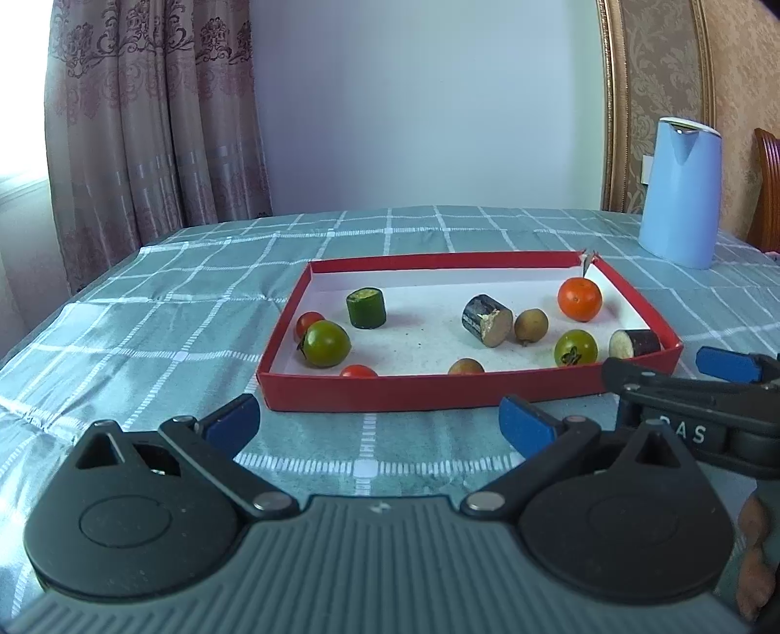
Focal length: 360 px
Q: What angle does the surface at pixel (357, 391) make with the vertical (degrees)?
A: 4
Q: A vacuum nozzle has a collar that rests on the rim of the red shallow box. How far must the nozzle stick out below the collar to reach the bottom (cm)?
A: 3.2
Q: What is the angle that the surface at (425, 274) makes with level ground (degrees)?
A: 73
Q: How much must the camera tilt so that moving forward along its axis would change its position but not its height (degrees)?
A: 31
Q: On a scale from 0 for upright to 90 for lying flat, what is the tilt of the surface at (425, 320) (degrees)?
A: 89
